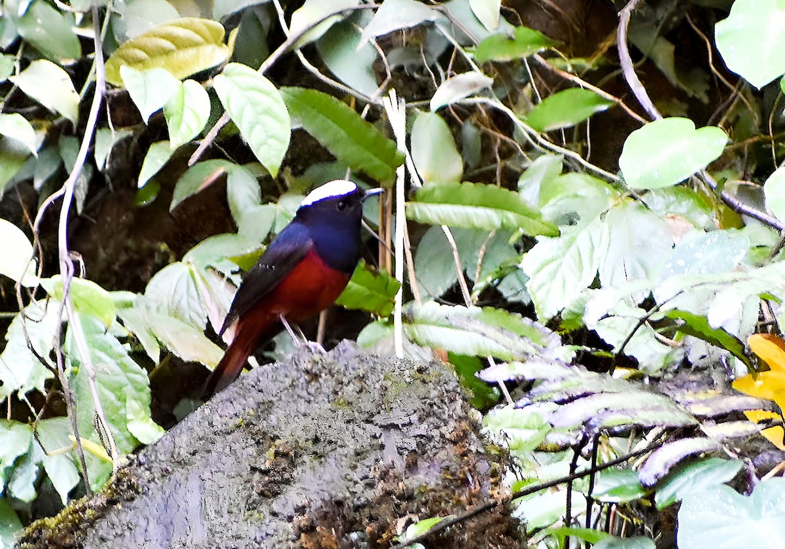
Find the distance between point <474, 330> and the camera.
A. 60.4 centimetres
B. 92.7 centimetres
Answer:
A
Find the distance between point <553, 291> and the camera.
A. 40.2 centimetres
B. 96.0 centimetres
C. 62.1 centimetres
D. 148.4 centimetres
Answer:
C
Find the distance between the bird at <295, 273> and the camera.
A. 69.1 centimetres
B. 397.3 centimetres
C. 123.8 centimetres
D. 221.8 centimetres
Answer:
A
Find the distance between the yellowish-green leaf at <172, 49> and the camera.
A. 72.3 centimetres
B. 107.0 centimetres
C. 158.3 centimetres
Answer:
A
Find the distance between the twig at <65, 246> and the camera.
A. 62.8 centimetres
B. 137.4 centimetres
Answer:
A
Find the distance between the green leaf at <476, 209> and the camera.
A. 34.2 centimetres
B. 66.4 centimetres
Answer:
B
